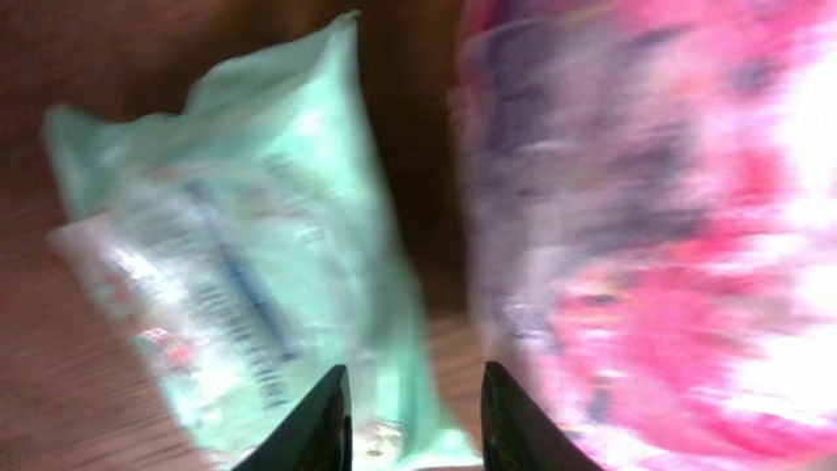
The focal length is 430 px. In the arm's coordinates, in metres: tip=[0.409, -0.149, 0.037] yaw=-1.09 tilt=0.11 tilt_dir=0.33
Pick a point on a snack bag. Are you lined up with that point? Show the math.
Snack bag: pixel (646, 113)
Going straight down, the gripper lands at: (415, 304)
Offset right in the image ≈ 0.033 m
Offset up in the image ≈ 0.061 m
Image right, in the arm's axes = (cos(yaw), sin(yaw)) = (cos(-1.09), sin(-1.09)) = (0.462, -0.887)
Image up, in the arm's axes = (-sin(yaw), cos(yaw)) = (0.887, 0.462)
Move = offset right × image right + offset up × image up = 0.033 × (0.462, -0.887) + 0.061 × (0.887, 0.462) = (0.069, -0.001) m
New position = tip + move = (0.409, -0.149) + (0.069, -0.001) = (0.478, -0.150) m
Distance to move = √(0.069² + (-0.001)²) = 0.069 m
Lined up (within 0.02 m)? 0.069 ≥ 0.02, so no
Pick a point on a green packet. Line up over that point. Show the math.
Green packet: pixel (228, 241)
Going straight down, the gripper lands at: (415, 304)
Offset right in the image ≈ -0.043 m
Offset up in the image ≈ 0.030 m
Image right, in the arm's axes = (cos(yaw), sin(yaw)) = (cos(-1.09), sin(-1.09)) = (0.462, -0.887)
Image up, in the arm's axes = (-sin(yaw), cos(yaw)) = (0.887, 0.462)
Move = offset right × image right + offset up × image up = -0.043 × (0.462, -0.887) + 0.030 × (0.887, 0.462) = (0.007, 0.052) m
New position = tip + move = (0.409, -0.149) + (0.007, 0.052) = (0.416, -0.097) m
Distance to move = √(0.007² + 0.052²) = 0.052 m
Lined up before the move (within 0.02 m)? 0.052 ≥ 0.02, so no
